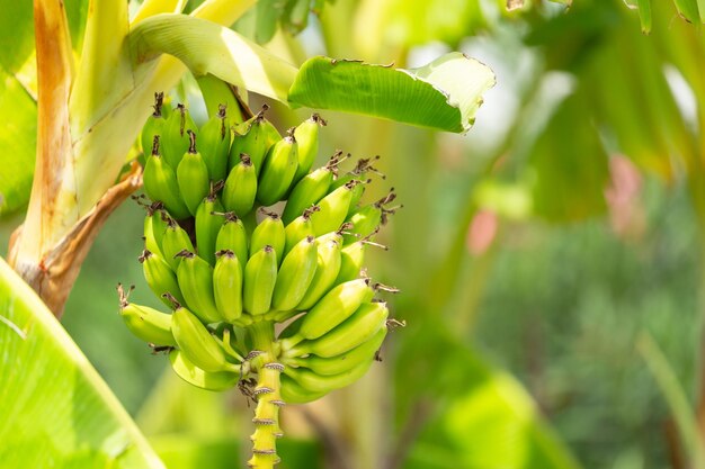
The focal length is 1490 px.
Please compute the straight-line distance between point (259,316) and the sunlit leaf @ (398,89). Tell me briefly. roughly 0.3 m
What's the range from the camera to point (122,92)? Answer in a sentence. It's about 2.0 m away.
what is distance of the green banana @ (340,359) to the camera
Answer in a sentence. It's roughly 1.9 m from the lens.
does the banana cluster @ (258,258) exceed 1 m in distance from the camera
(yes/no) yes
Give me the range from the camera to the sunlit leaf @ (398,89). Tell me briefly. Close to 1.7 m.
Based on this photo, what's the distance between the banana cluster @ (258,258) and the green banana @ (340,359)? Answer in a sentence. It comes to 0.2 m.
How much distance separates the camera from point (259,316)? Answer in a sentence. Point (259,316) sits about 1.8 m away.
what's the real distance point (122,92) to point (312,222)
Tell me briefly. Close to 0.3 m.
